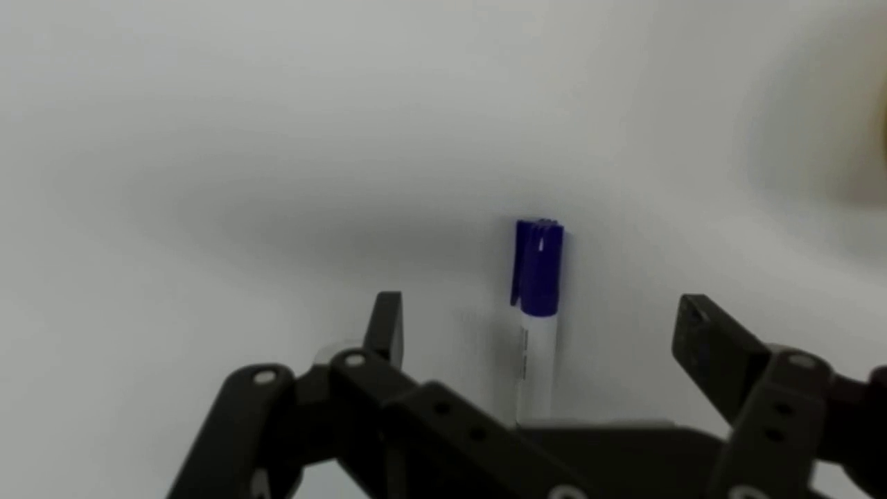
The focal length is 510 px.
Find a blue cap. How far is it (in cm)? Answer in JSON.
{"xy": [534, 281], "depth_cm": 20.1}
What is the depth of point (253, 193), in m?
0.21
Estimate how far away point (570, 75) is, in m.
0.19
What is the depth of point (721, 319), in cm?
13.7
